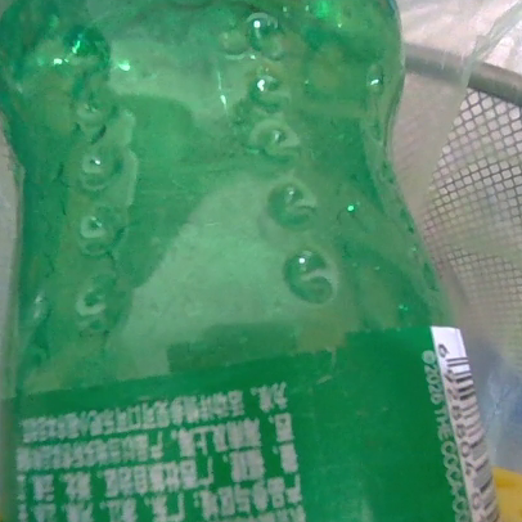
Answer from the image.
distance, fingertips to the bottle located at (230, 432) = 5.2 cm.
